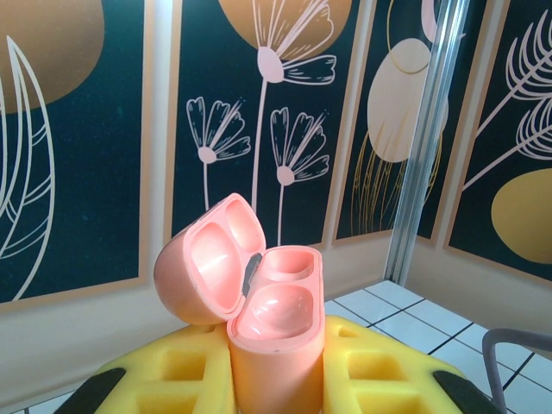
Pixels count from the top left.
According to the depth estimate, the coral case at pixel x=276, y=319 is 8.0 centimeters from the camera.
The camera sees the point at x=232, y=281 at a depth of 8.2 centimeters.
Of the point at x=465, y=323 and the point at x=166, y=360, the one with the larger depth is the point at x=465, y=323.
